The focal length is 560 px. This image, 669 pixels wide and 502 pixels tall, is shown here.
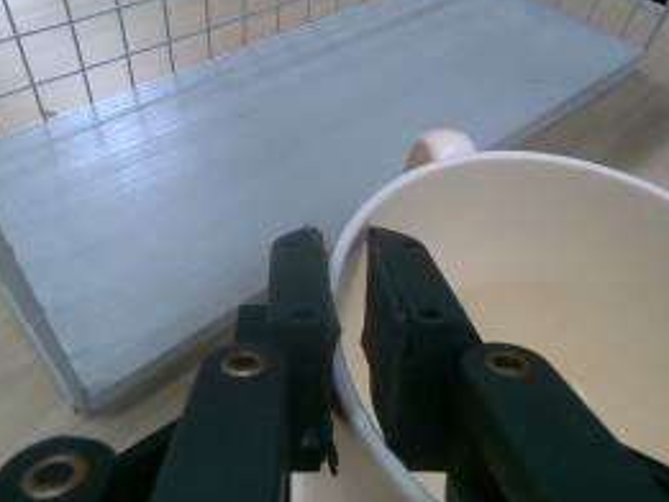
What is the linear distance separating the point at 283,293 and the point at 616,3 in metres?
0.481

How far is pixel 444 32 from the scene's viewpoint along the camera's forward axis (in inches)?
14.45

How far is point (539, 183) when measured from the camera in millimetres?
164

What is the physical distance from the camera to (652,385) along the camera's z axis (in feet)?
0.535

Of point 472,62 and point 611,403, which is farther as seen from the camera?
point 472,62

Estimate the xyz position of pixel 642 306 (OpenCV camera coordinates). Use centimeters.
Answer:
(8.7, 1.6, 16.5)

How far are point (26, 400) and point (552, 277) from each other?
0.608ft

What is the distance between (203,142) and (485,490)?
0.234 meters

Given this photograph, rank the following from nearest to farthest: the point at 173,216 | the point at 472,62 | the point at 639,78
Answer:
the point at 173,216 < the point at 472,62 < the point at 639,78

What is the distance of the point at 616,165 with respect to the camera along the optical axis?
320mm

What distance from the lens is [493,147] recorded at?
29.7 centimetres

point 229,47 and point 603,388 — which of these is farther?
point 229,47

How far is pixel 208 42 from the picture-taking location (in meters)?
0.319

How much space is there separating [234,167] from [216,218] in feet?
0.111

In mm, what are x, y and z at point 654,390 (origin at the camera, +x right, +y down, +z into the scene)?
(89, 39, 162)

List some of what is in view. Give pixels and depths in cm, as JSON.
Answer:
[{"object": "mug", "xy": [593, 318], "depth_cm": 17.7}, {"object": "white floor", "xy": [260, 175], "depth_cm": 26.1}]

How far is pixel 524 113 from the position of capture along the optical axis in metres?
0.315

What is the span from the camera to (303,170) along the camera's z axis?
26.7 cm
